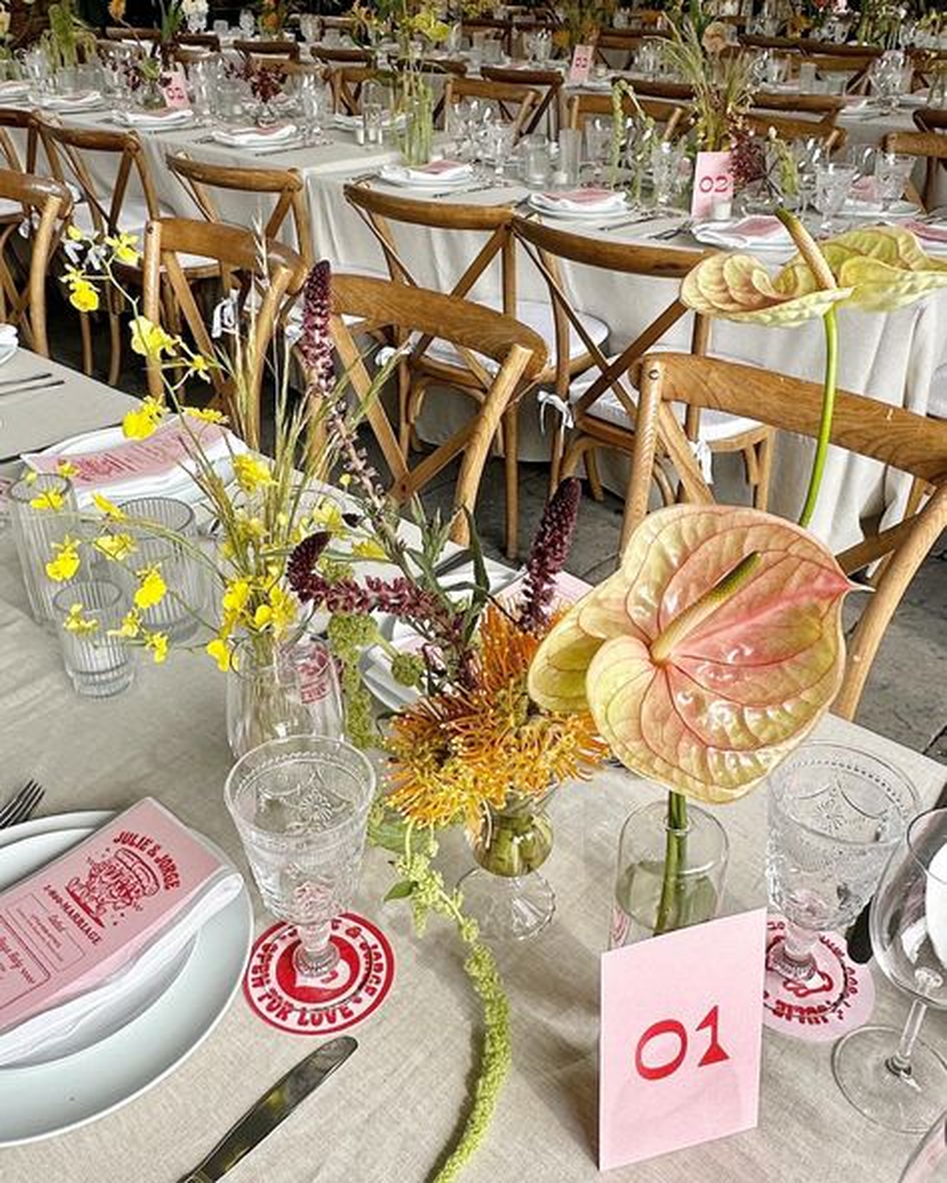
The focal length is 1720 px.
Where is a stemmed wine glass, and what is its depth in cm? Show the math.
Location: (826, 860)
Edges: (790, 1012), (850, 748)
Span in the image = sqrt((850 - 790)^2 + (1012 - 748)^2) = 271 px
Actual span: about 16.4 cm
Distance = focal length * actual span / span in the image = 1720 * 16.4 / 271 = 104.1 cm
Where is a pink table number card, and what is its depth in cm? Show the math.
Location: (682, 1038)
Edges: (638, 1162), (720, 920)
Span in the image = sqrt((720 - 638)^2 + (1162 - 920)^2) = 256 px
Actual span: about 13.9 cm
Distance = focal length * actual span / span in the image = 1720 * 13.9 / 256 = 93.4 cm
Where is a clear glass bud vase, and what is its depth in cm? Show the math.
Location: (510, 872)
Edges: (504, 940), (518, 796)
Span in the image = sqrt((518 - 504)^2 + (940 - 796)^2) = 145 px
Actual span: about 9.1 cm
Distance = focal length * actual span / span in the image = 1720 * 9.1 / 145 = 107.9 cm
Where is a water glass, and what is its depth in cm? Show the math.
Location: (304, 834)
Edges: (296, 736), (314, 976)
Span in the image = sqrt((314 - 296)^2 + (976 - 736)^2) = 241 px
Actual span: about 14.7 cm
Distance = focal length * actual span / span in the image = 1720 * 14.7 / 241 = 104.9 cm
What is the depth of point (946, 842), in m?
0.95
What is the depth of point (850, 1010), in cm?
102.6
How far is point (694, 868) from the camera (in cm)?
99.8
